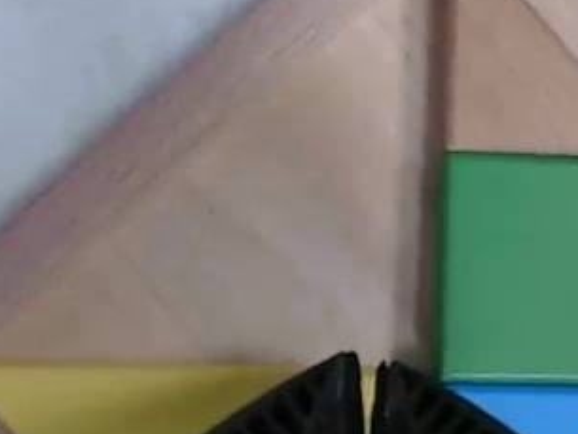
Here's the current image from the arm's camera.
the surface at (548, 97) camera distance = 130 millimeters
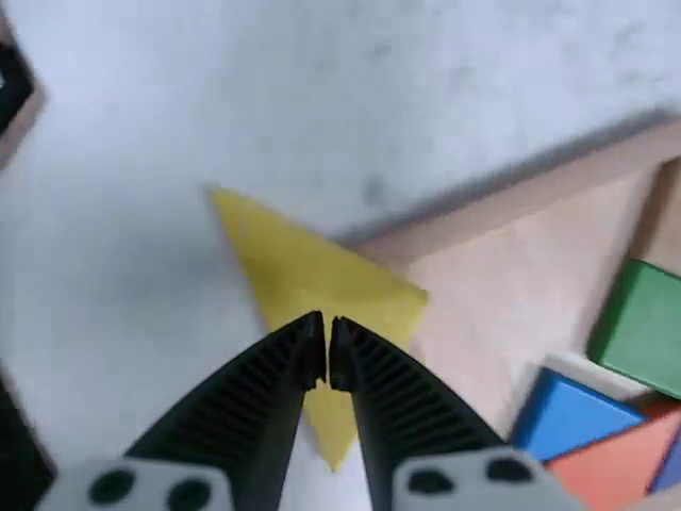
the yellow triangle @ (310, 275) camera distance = 149 millimeters
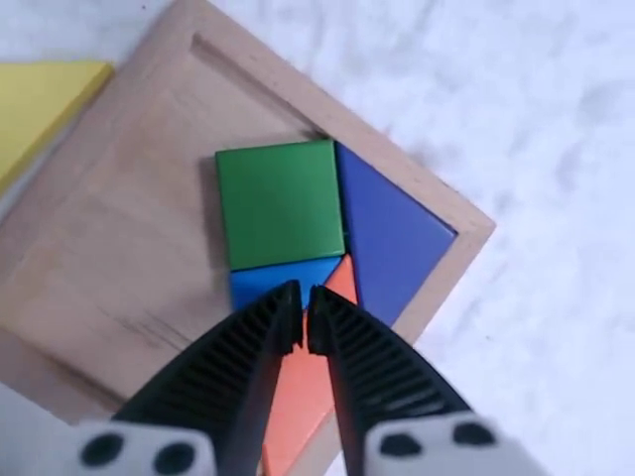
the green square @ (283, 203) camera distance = 133 millimeters
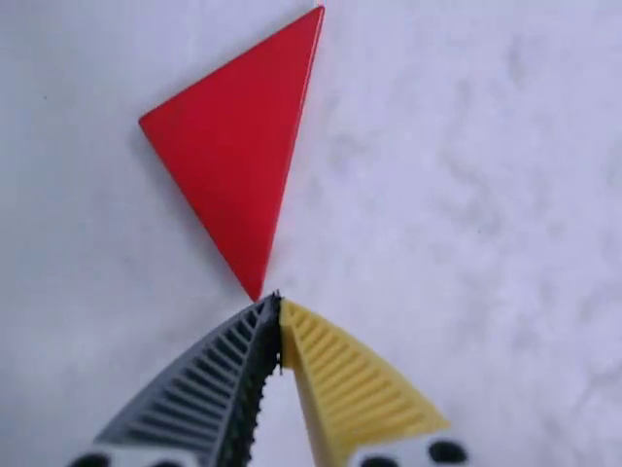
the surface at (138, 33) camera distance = 143 millimeters
